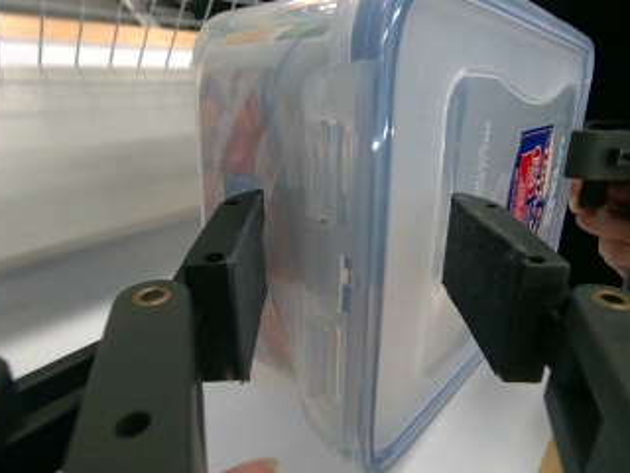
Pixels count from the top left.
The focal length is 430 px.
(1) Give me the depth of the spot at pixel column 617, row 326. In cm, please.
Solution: I'd say 6.4 cm.
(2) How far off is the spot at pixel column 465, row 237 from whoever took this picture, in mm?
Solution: 100 mm from the camera.
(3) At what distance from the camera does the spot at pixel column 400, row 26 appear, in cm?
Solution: That's 9.4 cm.
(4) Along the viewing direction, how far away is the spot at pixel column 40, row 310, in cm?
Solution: I'd say 22.6 cm.
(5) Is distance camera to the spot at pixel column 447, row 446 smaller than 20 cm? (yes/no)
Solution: No
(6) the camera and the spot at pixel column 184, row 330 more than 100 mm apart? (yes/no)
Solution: No
